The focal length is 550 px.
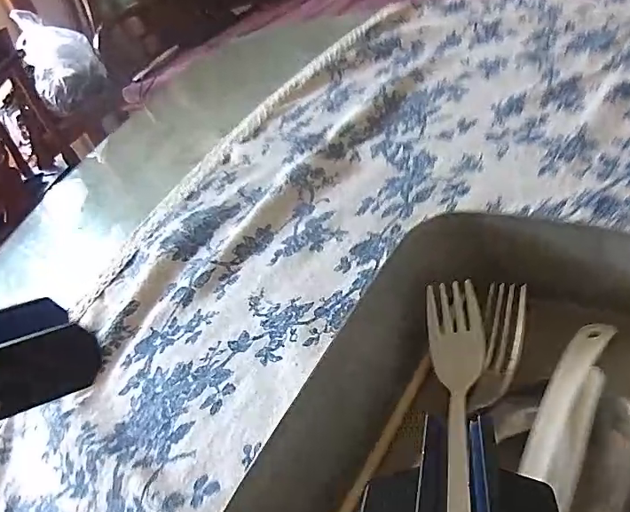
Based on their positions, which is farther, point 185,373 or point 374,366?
point 185,373

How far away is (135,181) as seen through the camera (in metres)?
0.61

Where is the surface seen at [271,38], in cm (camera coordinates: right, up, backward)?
(-8.5, 34.6, -83.4)

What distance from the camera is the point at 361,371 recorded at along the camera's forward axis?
0.22 meters

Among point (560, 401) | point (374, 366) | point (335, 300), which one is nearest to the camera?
point (560, 401)

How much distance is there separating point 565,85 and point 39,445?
48.0 cm

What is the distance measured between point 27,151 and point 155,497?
1.57m

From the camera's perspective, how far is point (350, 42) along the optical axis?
2.090 feet

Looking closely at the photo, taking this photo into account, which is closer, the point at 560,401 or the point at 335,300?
the point at 560,401

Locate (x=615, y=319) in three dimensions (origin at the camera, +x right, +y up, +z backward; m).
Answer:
(0.132, -0.027, -0.215)

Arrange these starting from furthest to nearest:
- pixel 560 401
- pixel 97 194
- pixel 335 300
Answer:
pixel 97 194
pixel 335 300
pixel 560 401

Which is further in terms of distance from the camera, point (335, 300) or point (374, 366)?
point (335, 300)

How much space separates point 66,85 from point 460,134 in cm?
168.5

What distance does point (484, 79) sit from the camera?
441mm

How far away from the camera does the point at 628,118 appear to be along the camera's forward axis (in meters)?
0.32

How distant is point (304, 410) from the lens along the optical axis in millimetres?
202

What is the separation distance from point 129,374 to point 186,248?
0.12m

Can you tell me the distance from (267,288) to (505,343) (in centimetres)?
17.0

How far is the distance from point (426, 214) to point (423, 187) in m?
0.03

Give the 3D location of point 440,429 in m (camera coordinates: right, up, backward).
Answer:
(0.026, -0.037, -0.110)

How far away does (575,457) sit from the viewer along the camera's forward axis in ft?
0.54

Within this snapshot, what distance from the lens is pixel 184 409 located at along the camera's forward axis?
304 millimetres

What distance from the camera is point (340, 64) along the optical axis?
1.928 ft
